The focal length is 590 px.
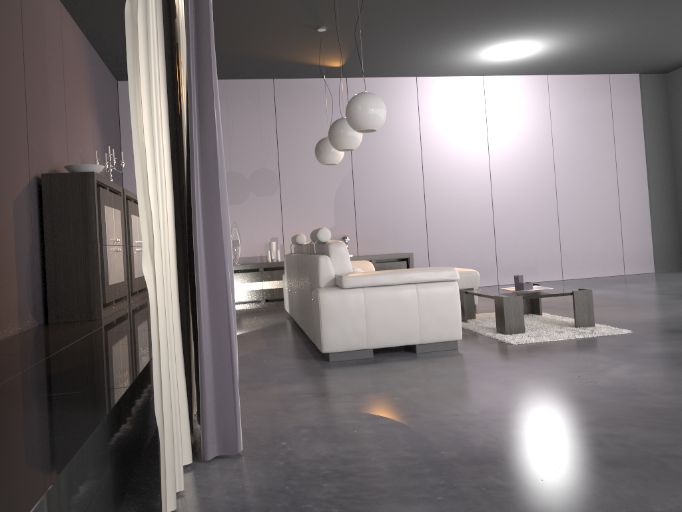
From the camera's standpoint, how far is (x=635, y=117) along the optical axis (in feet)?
29.0

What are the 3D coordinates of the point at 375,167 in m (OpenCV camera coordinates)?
(0.48, -0.82, 8.12)

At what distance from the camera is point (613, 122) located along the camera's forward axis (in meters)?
8.79

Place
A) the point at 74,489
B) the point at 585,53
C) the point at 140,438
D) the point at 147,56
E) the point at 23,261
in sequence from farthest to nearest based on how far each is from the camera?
1. the point at 585,53
2. the point at 23,261
3. the point at 140,438
4. the point at 147,56
5. the point at 74,489

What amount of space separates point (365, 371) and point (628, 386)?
1.36m

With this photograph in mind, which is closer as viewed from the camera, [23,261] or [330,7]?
[23,261]

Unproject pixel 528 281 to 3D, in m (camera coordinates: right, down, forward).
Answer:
(2.68, 0.78, 8.45)

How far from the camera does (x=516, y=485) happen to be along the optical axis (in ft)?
5.63

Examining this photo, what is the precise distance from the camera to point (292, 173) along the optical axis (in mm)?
7921

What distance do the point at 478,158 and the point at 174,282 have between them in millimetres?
6942

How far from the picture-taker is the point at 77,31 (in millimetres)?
5689

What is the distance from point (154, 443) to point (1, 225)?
6.59ft

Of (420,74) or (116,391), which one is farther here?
(420,74)

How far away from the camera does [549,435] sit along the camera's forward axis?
83.7 inches

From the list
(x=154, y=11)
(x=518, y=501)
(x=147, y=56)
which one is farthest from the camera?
(x=154, y=11)

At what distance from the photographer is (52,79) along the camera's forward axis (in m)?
4.79

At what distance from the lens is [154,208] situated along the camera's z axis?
67.2 inches

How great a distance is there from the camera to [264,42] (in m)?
6.50

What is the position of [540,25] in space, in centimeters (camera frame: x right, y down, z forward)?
(221, -223, 653)

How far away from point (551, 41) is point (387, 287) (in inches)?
188

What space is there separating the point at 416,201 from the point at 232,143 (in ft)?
8.60

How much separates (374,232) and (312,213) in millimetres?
891
